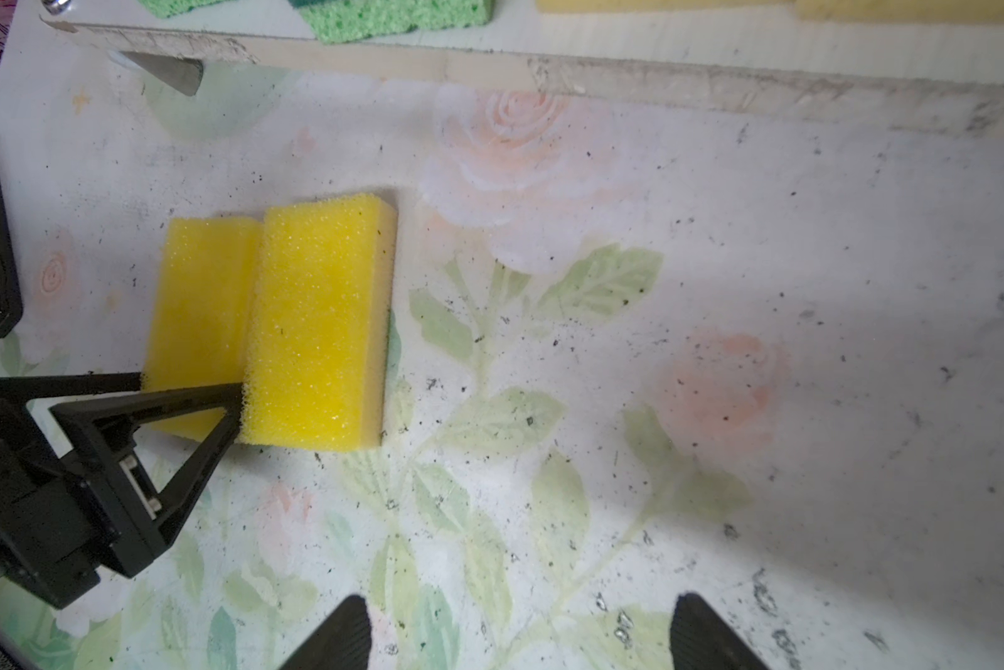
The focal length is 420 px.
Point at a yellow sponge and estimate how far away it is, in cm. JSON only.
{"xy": [321, 304], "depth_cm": 20.3}
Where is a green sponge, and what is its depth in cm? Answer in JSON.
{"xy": [346, 8], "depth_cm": 13.7}
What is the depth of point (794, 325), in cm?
15.5
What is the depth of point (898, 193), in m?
0.148
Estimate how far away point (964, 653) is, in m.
0.131
